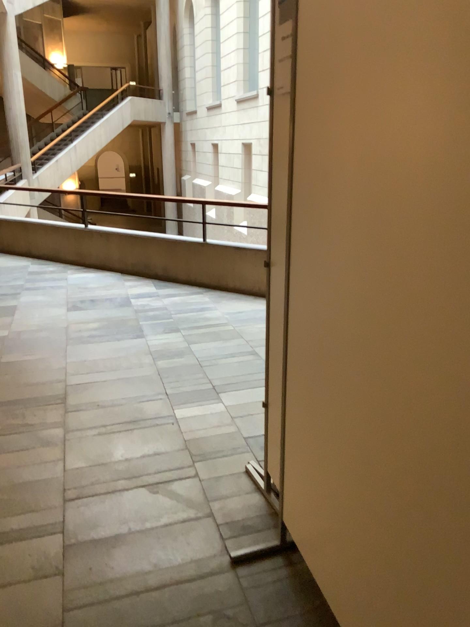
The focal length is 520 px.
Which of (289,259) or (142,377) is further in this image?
(142,377)

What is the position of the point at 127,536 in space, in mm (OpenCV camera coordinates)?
(-432, 893, 2064)

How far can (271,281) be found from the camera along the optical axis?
194 centimetres

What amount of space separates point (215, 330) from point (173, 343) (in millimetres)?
412

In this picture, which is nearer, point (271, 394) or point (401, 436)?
point (401, 436)

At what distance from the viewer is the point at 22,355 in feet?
12.6

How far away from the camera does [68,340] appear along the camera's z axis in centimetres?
412

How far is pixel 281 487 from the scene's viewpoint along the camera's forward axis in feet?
6.36

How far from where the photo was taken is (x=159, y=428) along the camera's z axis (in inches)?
112

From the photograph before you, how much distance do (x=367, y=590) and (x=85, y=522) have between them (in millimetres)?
1266

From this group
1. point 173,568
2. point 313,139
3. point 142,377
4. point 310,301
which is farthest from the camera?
point 142,377

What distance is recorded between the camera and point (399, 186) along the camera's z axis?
104 cm

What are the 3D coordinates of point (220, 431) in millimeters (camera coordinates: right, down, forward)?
(-85, 645, 2805)

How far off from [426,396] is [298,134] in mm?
870

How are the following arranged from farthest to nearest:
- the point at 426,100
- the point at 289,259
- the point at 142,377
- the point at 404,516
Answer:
1. the point at 142,377
2. the point at 289,259
3. the point at 404,516
4. the point at 426,100

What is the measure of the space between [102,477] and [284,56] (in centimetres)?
192

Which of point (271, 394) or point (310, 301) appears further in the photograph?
point (271, 394)

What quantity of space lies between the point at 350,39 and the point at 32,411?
104 inches

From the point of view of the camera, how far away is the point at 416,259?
1004 millimetres

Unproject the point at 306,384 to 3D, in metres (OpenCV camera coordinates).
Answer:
(0.22, 0.23, 1.62)

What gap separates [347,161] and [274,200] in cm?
62

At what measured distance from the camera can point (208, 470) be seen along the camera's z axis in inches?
97.4

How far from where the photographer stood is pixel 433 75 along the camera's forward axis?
0.91m
